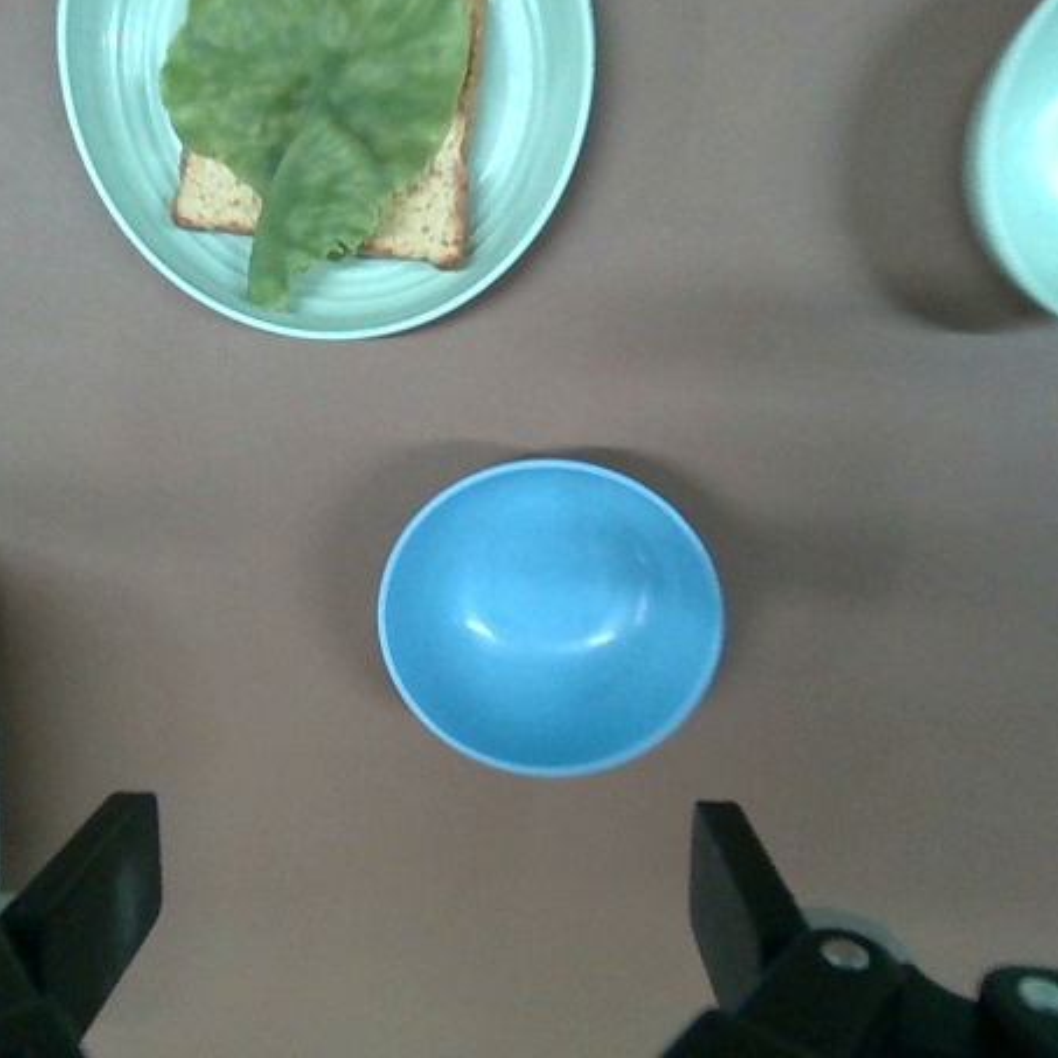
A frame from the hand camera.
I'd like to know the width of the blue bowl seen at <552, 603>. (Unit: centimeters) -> Roughly 13.4 cm.
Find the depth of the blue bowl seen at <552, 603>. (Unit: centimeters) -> Roughly 40.8 cm.
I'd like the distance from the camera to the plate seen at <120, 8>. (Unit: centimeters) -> Roughly 34.2 cm.
